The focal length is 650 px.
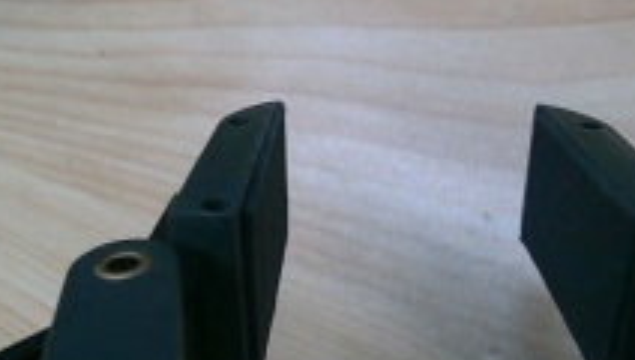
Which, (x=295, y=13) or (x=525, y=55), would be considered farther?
(x=295, y=13)

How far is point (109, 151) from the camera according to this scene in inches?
6.70

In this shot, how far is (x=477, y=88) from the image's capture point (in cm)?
14.8

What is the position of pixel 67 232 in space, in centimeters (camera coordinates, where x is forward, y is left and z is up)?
(16.2, 6.0, -1.2)

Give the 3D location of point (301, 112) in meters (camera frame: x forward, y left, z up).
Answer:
(0.159, 0.004, 0.017)

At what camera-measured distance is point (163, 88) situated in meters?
0.175

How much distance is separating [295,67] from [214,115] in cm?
2.4

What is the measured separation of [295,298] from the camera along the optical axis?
13.8 cm

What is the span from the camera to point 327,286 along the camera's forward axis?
0.449ft

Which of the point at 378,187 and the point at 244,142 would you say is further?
the point at 378,187

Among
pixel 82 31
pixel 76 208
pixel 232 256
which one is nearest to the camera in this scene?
pixel 232 256

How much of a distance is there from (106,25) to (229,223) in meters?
0.140

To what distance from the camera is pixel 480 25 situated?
15.5 cm

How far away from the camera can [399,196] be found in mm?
141

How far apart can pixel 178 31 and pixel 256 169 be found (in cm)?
11.0

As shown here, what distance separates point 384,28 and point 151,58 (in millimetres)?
66

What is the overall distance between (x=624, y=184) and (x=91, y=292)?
6.1 centimetres

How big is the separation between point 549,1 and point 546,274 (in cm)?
8.1

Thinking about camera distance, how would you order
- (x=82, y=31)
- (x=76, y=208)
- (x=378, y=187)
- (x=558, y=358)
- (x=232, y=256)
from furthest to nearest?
(x=82, y=31), (x=76, y=208), (x=378, y=187), (x=558, y=358), (x=232, y=256)

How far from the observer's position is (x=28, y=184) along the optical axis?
17.2cm

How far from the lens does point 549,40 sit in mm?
148

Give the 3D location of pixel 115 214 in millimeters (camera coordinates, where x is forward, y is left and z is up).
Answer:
(160, 48, -8)

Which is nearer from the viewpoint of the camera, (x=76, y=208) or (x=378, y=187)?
(x=378, y=187)
